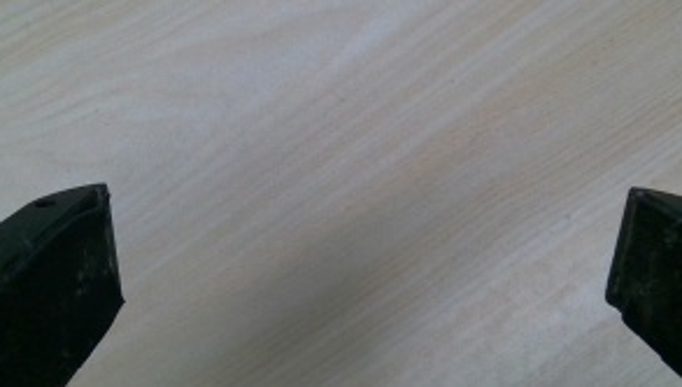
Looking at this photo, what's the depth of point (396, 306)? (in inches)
~6.3 in
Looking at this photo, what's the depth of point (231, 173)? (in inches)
~6.5 in
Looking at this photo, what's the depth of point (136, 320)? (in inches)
~6.0 in
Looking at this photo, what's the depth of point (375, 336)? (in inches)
~6.2 in
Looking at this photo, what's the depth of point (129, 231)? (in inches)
~6.3 in
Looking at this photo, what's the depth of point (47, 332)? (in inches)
~2.8 in
